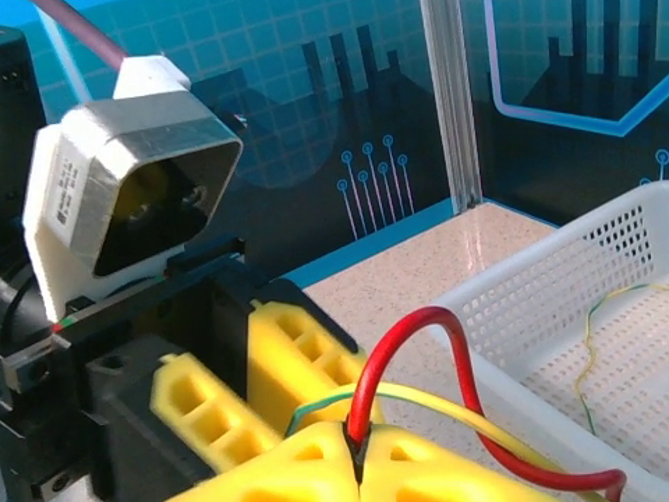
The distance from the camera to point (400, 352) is 0.600 m.
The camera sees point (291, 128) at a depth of 0.766 m.
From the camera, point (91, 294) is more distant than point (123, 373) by 0.033 m.
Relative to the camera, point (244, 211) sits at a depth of 0.776 m.
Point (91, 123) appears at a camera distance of 0.129 m.
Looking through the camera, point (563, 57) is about 0.650 m away.
